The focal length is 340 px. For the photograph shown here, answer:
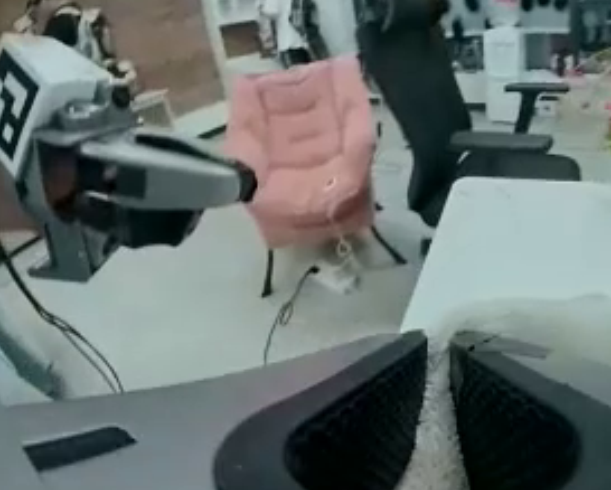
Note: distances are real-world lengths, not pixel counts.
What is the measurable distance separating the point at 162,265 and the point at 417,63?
175.4 centimetres

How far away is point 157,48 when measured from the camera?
333.4 cm

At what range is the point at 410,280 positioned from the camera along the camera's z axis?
1376mm

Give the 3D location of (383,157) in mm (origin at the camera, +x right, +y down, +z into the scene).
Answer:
(546, -628, 2377)

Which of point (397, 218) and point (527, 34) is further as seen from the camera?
point (527, 34)

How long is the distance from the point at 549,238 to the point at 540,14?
321.9 centimetres

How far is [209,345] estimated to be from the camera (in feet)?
4.838

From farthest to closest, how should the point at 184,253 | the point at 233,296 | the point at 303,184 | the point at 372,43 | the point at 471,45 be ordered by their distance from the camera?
the point at 471,45, the point at 184,253, the point at 233,296, the point at 303,184, the point at 372,43

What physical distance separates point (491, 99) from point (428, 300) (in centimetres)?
281.2

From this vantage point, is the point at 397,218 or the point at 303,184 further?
the point at 397,218

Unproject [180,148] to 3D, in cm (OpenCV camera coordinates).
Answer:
(-9.5, -6.7, 25.5)

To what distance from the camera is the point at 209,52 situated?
3.659m

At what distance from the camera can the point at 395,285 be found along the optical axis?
1.392 metres

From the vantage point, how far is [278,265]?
172.9cm

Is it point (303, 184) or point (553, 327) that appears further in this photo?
point (303, 184)

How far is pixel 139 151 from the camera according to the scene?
21.5 centimetres

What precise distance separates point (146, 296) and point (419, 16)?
1802 mm

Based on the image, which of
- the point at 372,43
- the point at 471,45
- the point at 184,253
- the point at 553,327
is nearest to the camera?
the point at 553,327

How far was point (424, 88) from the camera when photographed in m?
0.919

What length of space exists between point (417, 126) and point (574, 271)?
0.725m

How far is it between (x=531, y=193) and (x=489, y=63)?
2552 millimetres

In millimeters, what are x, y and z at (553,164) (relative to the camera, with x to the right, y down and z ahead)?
(844, -258, 930)

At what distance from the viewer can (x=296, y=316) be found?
144.0 cm
